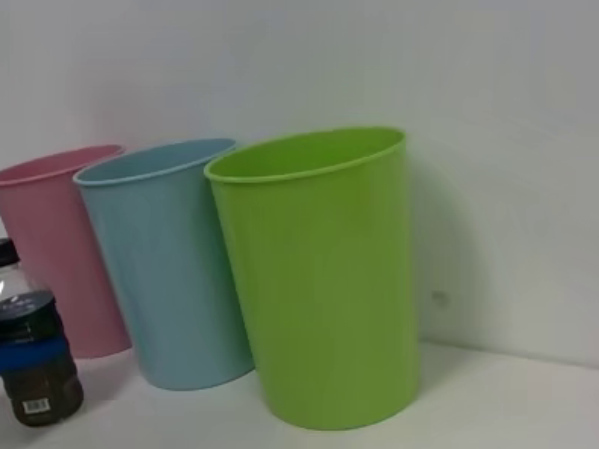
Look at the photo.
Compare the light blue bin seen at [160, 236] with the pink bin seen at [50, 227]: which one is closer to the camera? light blue bin
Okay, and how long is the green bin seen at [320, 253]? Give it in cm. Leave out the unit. 26.6
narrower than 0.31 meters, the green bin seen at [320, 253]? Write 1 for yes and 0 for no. 1
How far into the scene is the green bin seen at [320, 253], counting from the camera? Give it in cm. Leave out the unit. 43.2
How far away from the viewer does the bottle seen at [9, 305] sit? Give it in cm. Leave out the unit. 52.7
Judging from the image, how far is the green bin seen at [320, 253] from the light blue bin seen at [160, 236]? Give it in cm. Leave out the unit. 16.1
